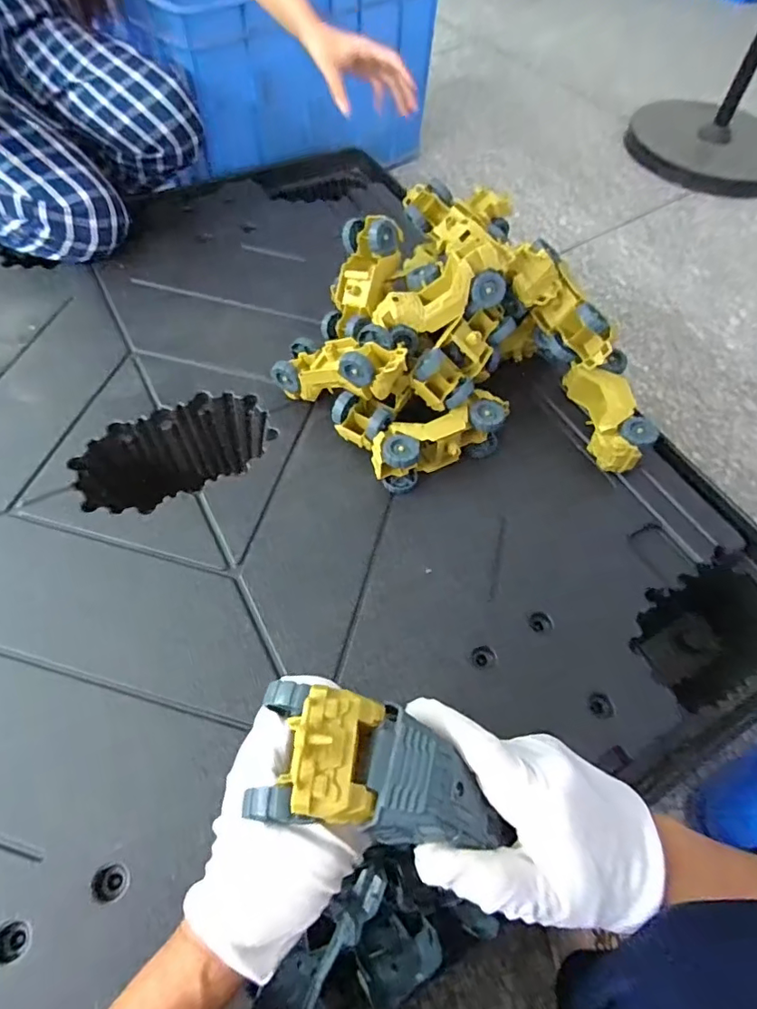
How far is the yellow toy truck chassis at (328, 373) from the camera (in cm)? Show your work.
Edges: (271, 372), (408, 368)
Actual size ~ 16.0 cm
Size in the image = sqrt((408 - 271)**2 + (372 - 368)**2) = 137 px
Focal length ~ 520 px
Distance = focal length * actual size / size in the image = 520 * 16.0 / 137 = 60.7 cm
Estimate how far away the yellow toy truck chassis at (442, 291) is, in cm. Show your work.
Edges: (379, 325), (494, 250)
Actual size ~ 15.9 cm
Size in the image = sqrt((494 - 379)**2 + (325 - 250)**2) = 137 px
Distance = focal length * actual size / size in the image = 520 * 15.9 / 137 = 60.4 cm
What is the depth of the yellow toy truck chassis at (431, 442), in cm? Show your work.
Edges: (373, 471), (508, 403)
Actual size ~ 17.4 cm
Size in the image = sqrt((508 - 373)**2 + (471 - 403)**2) = 151 px
Distance = focal length * actual size / size in the image = 520 * 17.4 / 151 = 59.9 cm
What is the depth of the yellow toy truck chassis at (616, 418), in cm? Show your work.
Edges: (574, 364), (636, 465)
Actual size ~ 14.3 cm
Size in the image = sqrt((636 - 574)**2 + (465 - 364)**2) = 119 px
Distance = focal length * actual size / size in the image = 520 * 14.3 / 119 = 62.5 cm
